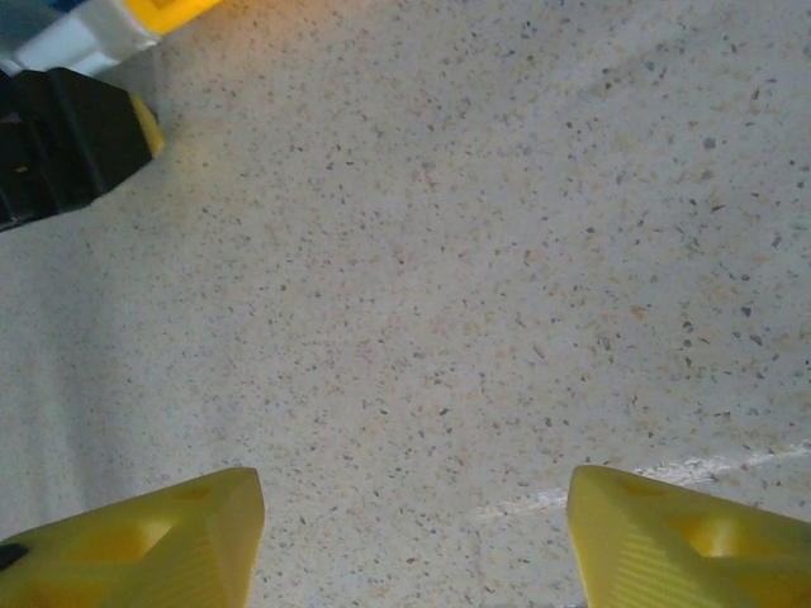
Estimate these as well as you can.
Only counting the approach direction, the faint white scratch is forward of the fingertip plane by 2.7 in.
With the gripper as reference, the faint white scratch sits to the right.
